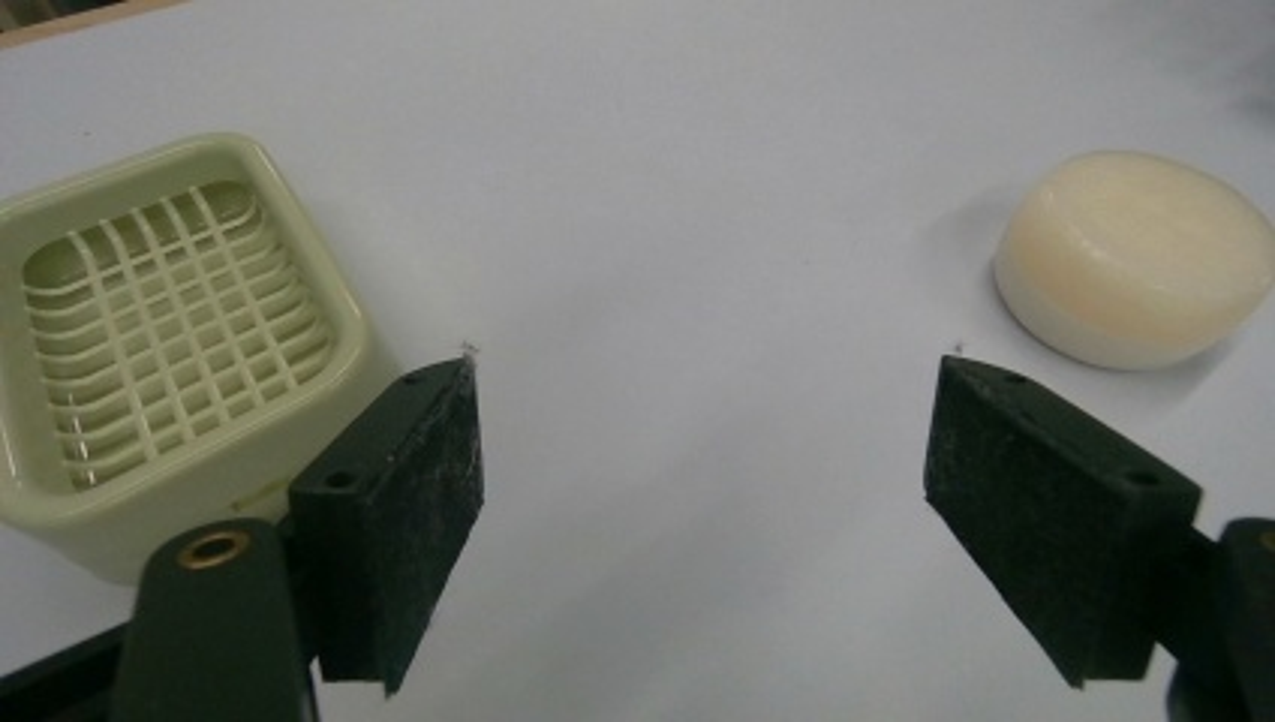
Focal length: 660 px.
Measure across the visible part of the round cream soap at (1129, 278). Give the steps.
Physical span ~ 6.6 cm
Edges: (1096, 363), (1176, 164)
Span in the image = sqrt((1176 - 1096)**2 + (363 - 164)**2) = 214 px
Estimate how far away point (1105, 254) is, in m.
0.178
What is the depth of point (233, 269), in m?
0.194
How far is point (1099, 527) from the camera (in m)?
0.068
